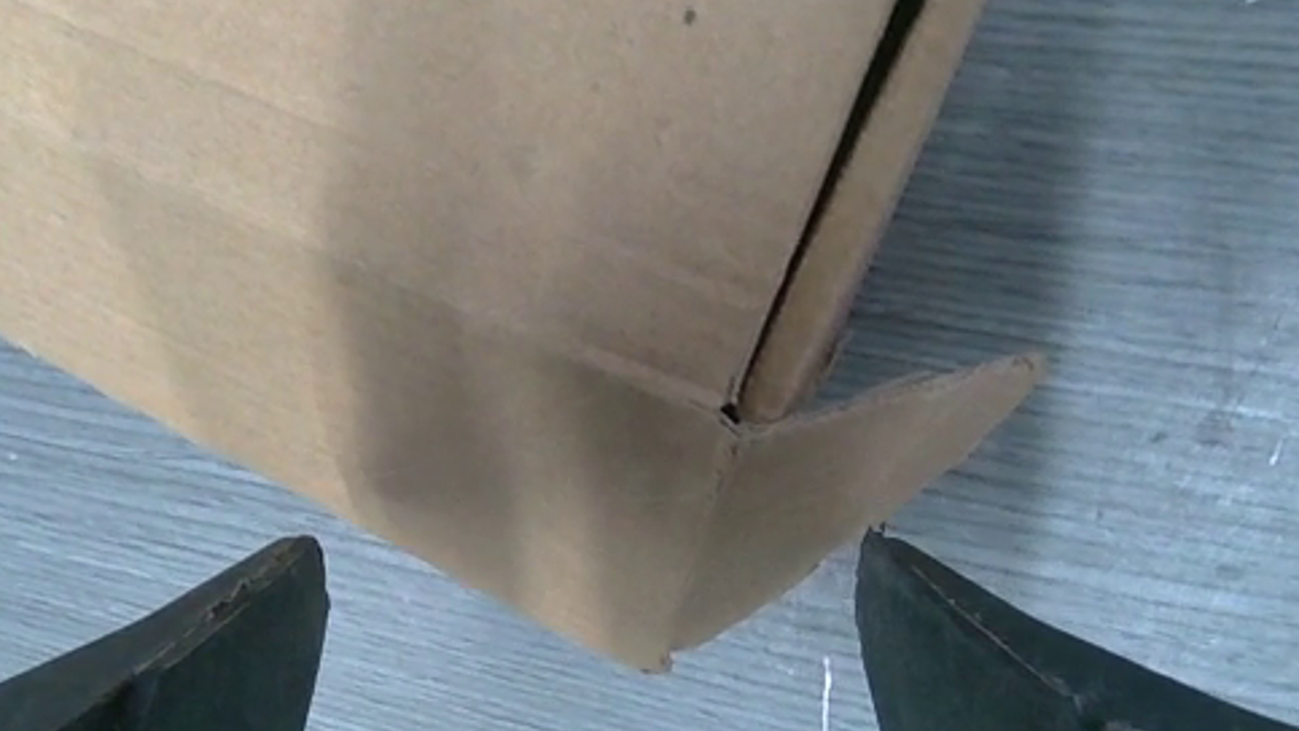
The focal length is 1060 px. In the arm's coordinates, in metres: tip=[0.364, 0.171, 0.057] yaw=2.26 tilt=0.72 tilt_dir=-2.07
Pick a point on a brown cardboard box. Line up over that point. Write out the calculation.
Brown cardboard box: pixel (439, 135)
Spot straight below the gripper: (580, 555)
Error right in the image ≈ -0.008 m
Error up in the image ≈ 0.056 m
Image right, in the arm's axes = (cos(yaw), sin(yaw)) = (cos(2.26), sin(2.26)) = (-0.636, 0.772)
Image up, in the arm's axes = (-sin(yaw), cos(yaw)) = (-0.772, -0.636)
Move = error right · image right + error up · image up = -0.008 · (-0.636, 0.772) + 0.056 · (-0.772, -0.636) = (-0.038, -0.042) m
Goal = tip + move = (0.364, 0.171) + (-0.038, -0.042) = (0.326, 0.129) m
Distance to move = √((-0.038)² + (-0.042)²) = 0.057 m
Lined up before the move (within 0.02 m)? 0.057 ≥ 0.02, so no
